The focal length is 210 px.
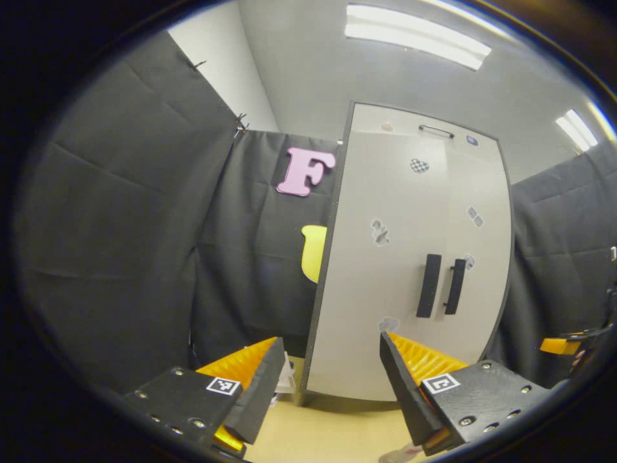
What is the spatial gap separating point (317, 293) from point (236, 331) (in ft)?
2.300

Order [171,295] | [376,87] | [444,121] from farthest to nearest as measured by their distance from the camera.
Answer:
1. [376,87]
2. [171,295]
3. [444,121]

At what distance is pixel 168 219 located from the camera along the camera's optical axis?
738 millimetres

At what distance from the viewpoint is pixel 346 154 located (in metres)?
0.504

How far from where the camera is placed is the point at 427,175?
458 millimetres

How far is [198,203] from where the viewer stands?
35.83 inches

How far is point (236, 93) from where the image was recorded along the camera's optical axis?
142.9cm

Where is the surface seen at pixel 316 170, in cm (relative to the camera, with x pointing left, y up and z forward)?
(-4.2, 40.2, 113.6)

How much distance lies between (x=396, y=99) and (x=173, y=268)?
2.643 metres

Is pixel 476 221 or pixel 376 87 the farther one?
pixel 376 87

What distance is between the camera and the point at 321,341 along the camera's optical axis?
43.5 cm

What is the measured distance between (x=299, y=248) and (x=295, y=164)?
0.549m

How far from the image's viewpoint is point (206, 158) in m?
0.935

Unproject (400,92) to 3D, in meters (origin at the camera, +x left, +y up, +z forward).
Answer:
(-0.955, 1.745, 1.594)

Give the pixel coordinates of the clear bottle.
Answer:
[403,453]

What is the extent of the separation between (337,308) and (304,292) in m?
0.520

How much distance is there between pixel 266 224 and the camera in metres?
1.023

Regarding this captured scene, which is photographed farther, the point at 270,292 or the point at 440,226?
the point at 270,292
